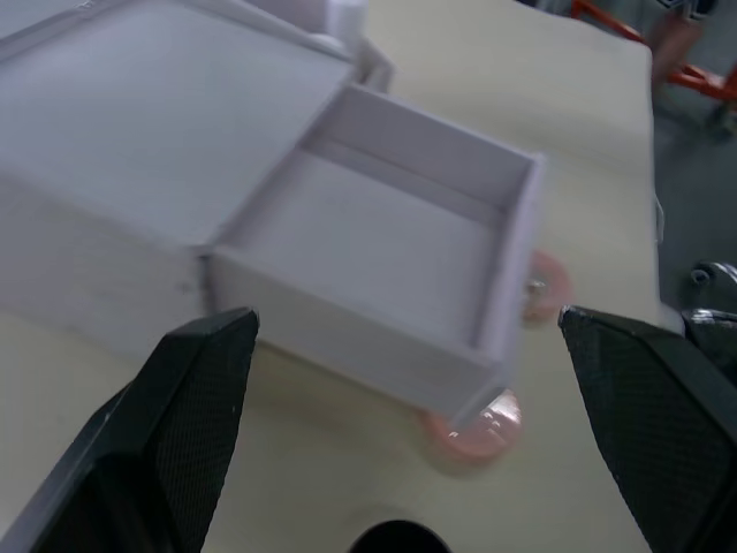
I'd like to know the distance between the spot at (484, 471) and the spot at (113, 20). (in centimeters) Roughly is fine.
~30 centimeters
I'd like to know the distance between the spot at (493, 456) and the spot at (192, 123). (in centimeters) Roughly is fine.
~22 centimeters
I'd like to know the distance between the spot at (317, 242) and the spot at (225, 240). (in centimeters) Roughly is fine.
~7 centimeters
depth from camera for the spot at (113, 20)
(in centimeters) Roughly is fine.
~23 centimeters
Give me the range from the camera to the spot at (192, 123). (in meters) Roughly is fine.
~0.19 meters
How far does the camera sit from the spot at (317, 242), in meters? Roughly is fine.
~0.22 meters
